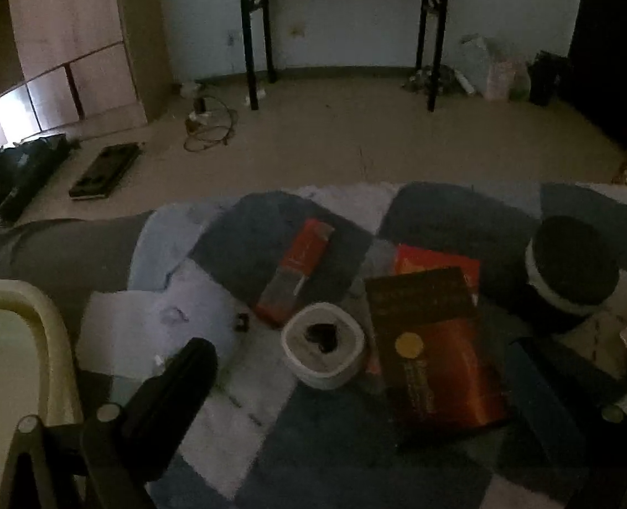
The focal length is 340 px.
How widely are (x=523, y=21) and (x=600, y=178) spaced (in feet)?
3.546

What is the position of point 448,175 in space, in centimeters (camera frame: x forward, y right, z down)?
(112.6, 47.1, -28.0)

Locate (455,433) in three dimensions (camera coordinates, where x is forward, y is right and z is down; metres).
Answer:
(0.123, 0.058, 0.077)

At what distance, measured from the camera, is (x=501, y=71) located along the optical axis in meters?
1.494

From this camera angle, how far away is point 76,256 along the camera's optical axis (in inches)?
10.45

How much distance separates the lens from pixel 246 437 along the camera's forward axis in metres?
0.171

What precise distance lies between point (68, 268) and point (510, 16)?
222.3 cm

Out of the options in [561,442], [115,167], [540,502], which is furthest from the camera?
[115,167]

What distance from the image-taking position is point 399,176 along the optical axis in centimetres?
111.9

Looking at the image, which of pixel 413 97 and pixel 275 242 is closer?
pixel 275 242

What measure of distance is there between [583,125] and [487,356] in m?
2.159

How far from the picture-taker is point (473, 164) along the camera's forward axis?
116.6 centimetres

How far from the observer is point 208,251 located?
0.819ft

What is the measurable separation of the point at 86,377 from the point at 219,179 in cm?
100.4

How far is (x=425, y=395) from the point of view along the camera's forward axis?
0.442ft

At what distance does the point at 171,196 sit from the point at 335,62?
1.220 meters

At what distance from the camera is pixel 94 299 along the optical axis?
23.4 centimetres

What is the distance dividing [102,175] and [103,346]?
119.7cm

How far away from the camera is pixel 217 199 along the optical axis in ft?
0.948

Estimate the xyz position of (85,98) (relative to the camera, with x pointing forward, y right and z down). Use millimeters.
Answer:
(1321, -1178, -758)

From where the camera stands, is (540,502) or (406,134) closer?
(540,502)

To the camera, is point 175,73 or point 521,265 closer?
point 521,265

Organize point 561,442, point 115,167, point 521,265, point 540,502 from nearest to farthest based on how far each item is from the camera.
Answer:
point 561,442, point 540,502, point 521,265, point 115,167
